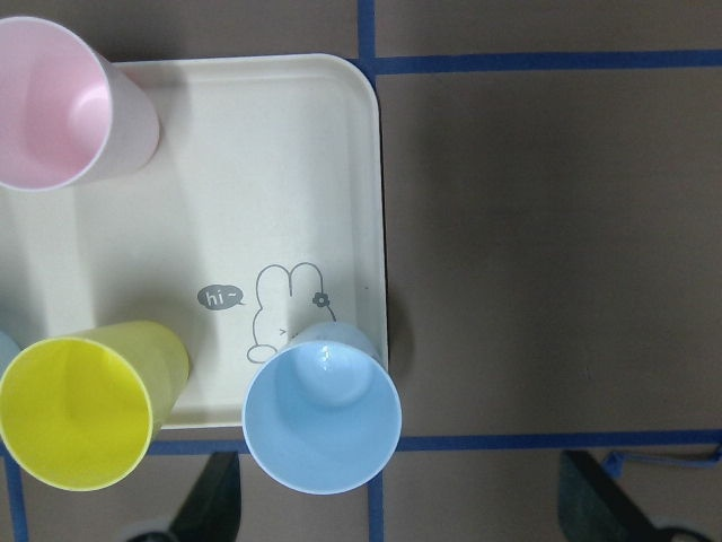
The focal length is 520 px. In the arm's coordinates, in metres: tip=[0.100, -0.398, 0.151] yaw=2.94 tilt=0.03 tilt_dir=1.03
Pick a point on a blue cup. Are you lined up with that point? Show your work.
Blue cup: pixel (322, 407)
Where the gripper would land: (387, 331)
Offset right in the picture: about -0.041 m
Offset up in the picture: about -0.046 m
Picture right, in the arm's axes = (cos(yaw), sin(yaw)) = (cos(2.94), sin(2.94)) = (-0.980, 0.200)
Picture up, in the arm's axes = (-sin(yaw), cos(yaw)) = (-0.200, -0.980)
Move = offset right * picture right + offset up * picture up = -0.041 * (-0.980, 0.200) + (-0.046) * (-0.200, -0.980) = (0.049, 0.037) m
Goal = tip + move = (0.100, -0.398) + (0.049, 0.037) = (0.149, -0.361) m
Length of the move = sqrt(0.049^2 + 0.037^2) = 0.061 m
Lined up (within 0.02 m)? 0.061 >= 0.02, so no
